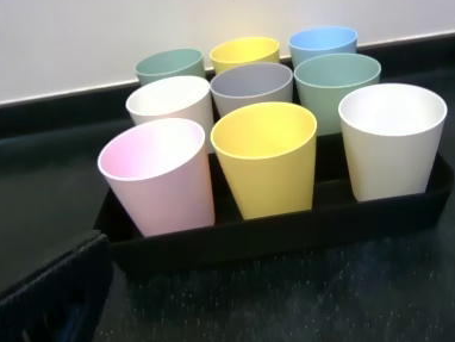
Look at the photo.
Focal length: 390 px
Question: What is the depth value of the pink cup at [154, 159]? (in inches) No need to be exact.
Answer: Its depth is about 12 in.

